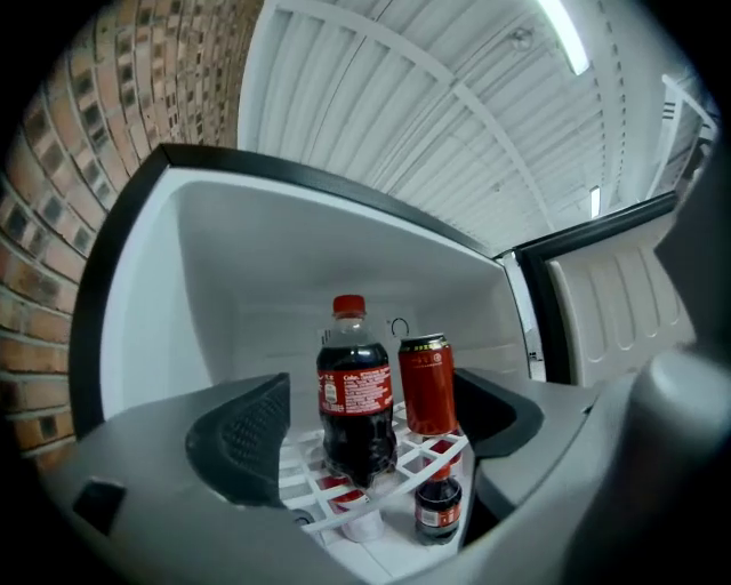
Does this frame include the cola bottle? (Y/N)
Y.
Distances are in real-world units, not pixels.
Determine the distance from the point at (238, 158) to the point at (498, 162).
2622 mm.
Along the viewing direction, how far away is the red can at (425, 385)?
164 mm.
